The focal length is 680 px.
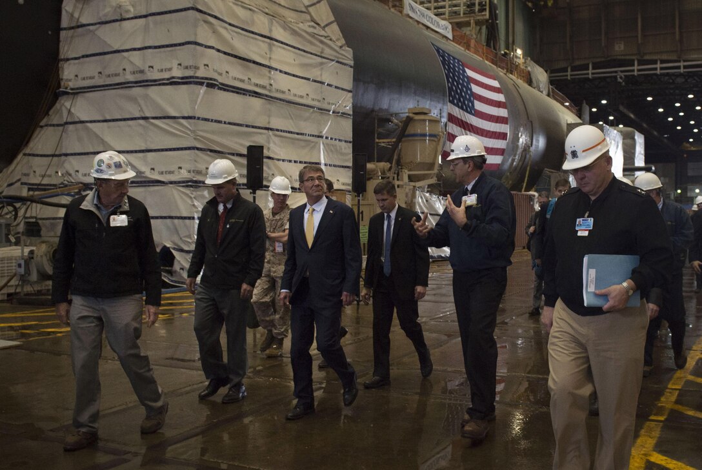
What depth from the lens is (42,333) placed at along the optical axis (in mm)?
8211

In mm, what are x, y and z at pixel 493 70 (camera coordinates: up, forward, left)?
(6316, 26188, -5497)

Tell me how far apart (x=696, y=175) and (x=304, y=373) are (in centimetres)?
7694

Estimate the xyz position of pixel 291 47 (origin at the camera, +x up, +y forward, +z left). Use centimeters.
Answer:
(384, 1395, 122)

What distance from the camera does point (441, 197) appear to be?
20.6 metres

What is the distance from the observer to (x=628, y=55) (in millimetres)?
37844

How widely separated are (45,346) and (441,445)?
501 centimetres

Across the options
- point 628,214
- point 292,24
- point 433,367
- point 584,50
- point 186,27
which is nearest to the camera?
point 628,214

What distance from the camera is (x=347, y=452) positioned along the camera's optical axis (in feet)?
13.6

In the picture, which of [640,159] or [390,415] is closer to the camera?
[390,415]

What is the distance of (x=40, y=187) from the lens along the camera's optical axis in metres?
13.0

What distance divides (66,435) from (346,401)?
6.38 feet

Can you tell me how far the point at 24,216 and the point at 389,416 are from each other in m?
10.1

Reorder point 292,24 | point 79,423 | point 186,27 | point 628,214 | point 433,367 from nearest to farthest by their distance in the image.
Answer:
point 628,214 < point 79,423 < point 433,367 < point 186,27 < point 292,24

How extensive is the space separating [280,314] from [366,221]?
942cm

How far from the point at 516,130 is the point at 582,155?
23.0 m

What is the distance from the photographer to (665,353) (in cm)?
717

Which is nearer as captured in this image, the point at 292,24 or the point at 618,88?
the point at 292,24

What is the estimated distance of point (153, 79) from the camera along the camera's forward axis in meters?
12.1

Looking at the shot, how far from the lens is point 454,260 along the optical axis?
4719mm

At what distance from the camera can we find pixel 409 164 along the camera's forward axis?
17859mm

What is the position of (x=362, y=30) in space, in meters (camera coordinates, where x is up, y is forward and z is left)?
(5.07, 16.89, -0.30)

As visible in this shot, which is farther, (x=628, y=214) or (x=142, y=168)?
(x=142, y=168)
